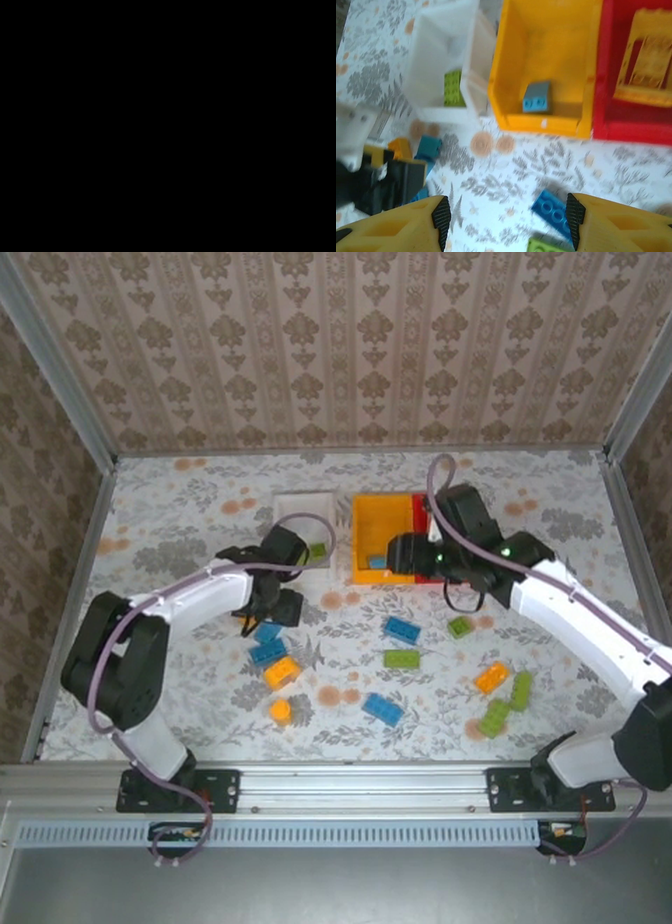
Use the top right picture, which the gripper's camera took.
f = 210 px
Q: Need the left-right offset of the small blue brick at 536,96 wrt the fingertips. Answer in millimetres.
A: right by 41 millimetres
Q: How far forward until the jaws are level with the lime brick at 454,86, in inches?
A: 10.6 inches
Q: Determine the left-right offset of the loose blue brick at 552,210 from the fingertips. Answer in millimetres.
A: right by 58 millimetres
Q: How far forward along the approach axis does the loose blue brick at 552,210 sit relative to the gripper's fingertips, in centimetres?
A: 11.4 centimetres
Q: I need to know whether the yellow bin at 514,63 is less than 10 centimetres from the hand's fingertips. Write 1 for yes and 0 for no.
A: 0
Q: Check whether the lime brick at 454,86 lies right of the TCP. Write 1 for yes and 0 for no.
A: 0
